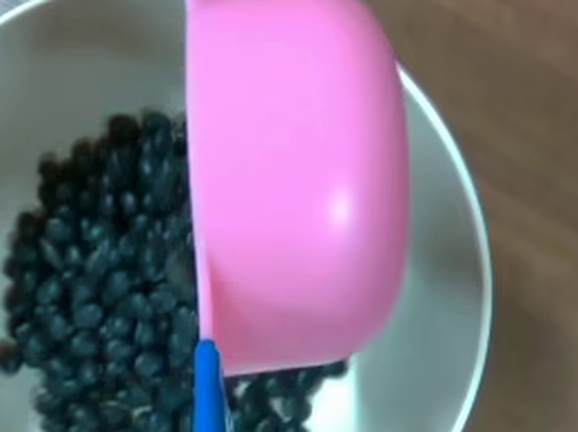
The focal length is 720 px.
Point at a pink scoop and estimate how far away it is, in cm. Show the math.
Pixel: (297, 138)
Edge pixels: (192, 177), (406, 167)
Size in the image = √((406 − 192)² + (177 − 167)²) = 214 px
True size ≈ 3.9 cm
Distance from the camera = focal length × true size / size in the image = 720 × 3.9 / 214 = 13.1 cm
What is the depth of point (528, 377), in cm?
27.7
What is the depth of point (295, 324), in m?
0.136
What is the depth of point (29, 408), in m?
0.240
